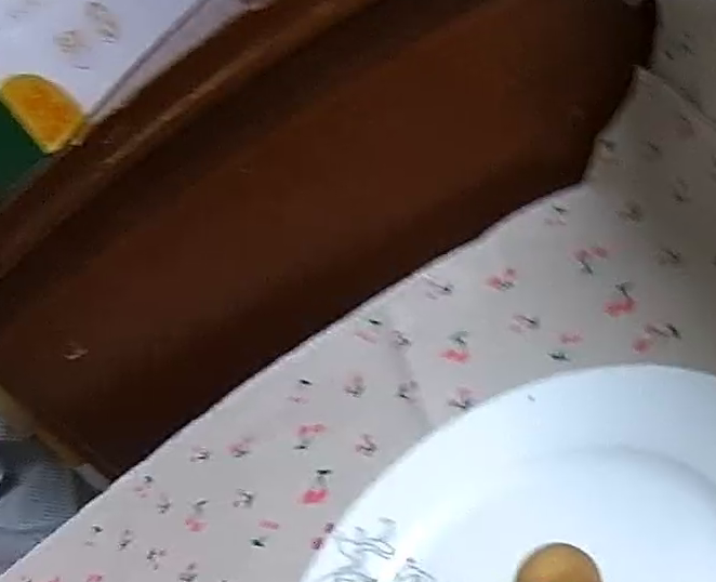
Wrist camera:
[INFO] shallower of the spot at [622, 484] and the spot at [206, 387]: The spot at [622, 484]
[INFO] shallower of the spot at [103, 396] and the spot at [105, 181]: The spot at [105, 181]
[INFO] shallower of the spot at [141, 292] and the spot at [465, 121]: The spot at [465, 121]
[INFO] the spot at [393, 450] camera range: 33.8 cm
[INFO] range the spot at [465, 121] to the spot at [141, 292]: 20.2 cm
